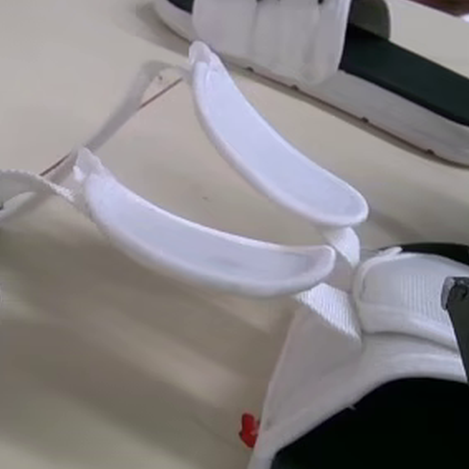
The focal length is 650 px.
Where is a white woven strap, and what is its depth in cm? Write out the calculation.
Pixel: (274, 15)
Edge pixels: (194, 22), (388, 19)
Apparent span = √((388 − 194)² + (22 − 19)²) = 194 px
Actual span ≈ 13.1 cm
Depth = focal length × actual span ÷ apparent span = 650 × 13.1 ÷ 194 = 43.9 cm
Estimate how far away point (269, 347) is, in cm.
22.3
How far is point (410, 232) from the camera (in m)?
0.318
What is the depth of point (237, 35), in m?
0.423
